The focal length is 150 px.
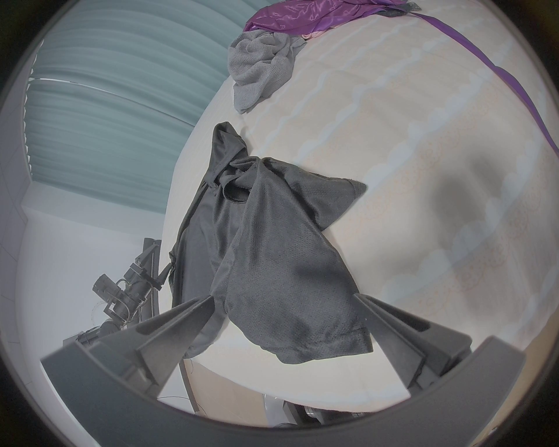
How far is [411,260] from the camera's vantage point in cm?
7.7

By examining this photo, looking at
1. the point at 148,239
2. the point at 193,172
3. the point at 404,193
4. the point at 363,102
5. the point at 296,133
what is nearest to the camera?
the point at 404,193

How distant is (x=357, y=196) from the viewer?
10.9 centimetres

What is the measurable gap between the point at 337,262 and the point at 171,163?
2082 mm

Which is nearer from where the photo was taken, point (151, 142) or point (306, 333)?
point (306, 333)

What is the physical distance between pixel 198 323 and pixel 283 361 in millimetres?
95

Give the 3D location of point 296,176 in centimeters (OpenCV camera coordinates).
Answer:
(1.6, -4.5, 14.2)

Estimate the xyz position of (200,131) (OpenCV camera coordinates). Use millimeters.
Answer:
(-434, -506, 690)

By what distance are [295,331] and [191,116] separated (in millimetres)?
1772

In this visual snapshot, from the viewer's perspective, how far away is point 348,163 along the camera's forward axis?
121 mm

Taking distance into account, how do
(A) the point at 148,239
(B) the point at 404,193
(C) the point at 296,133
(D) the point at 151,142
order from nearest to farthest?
(B) the point at 404,193, (C) the point at 296,133, (D) the point at 151,142, (A) the point at 148,239

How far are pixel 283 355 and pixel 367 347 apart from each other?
0.073 meters

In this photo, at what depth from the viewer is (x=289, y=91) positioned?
0.659ft

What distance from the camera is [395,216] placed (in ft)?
0.295

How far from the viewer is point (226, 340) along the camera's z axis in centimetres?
19.0

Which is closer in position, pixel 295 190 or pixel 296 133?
pixel 295 190

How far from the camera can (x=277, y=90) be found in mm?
230

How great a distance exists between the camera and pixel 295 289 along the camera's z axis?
0.122 m

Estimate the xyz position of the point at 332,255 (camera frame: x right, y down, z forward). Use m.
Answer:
(0.041, 0.025, 0.112)

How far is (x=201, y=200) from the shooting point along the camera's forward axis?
1.144ft

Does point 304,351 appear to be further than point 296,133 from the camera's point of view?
No

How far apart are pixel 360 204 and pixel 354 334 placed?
0.316 feet

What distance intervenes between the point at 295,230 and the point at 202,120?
1.072m
